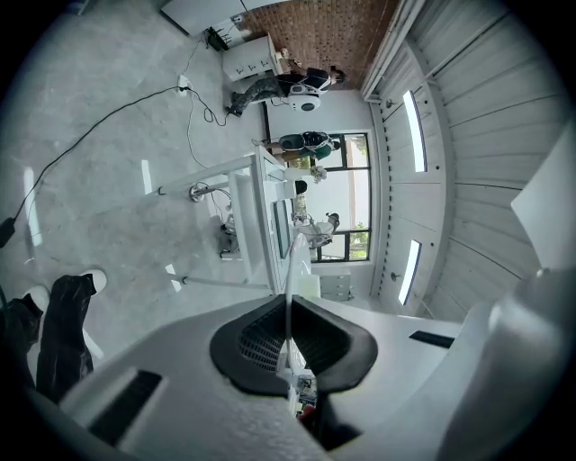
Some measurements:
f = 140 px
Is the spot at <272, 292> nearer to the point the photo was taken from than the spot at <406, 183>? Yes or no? Yes.
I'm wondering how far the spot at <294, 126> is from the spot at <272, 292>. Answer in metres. ~3.67 metres.
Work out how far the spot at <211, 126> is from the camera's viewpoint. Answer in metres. ~1.21 metres.
